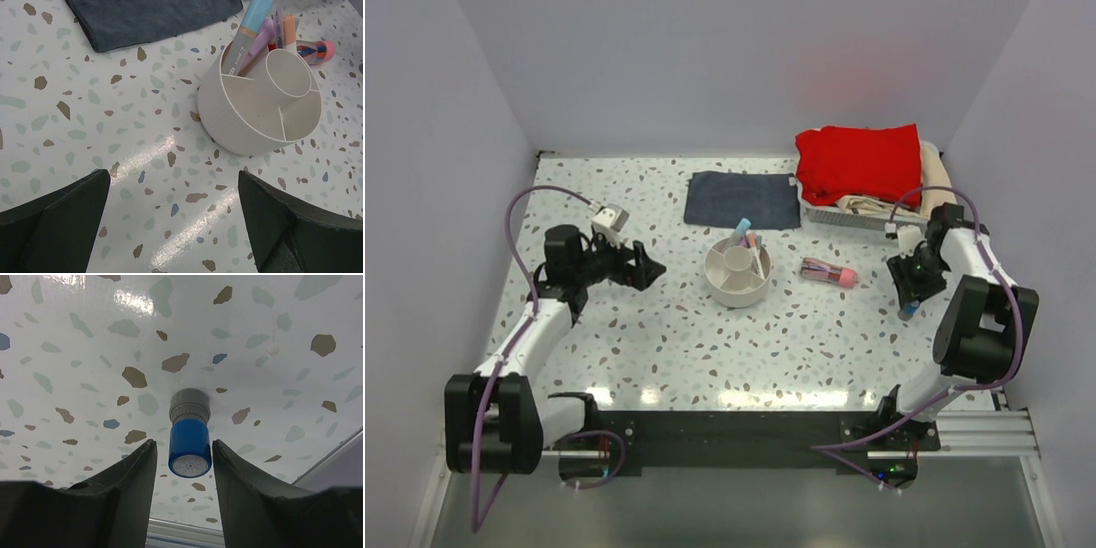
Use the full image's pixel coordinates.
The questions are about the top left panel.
| the bowl @ [238, 126] camera depth | 24.3 cm |
| the bowl @ [238, 126] lateral offset from jaws | 6.7 cm right |
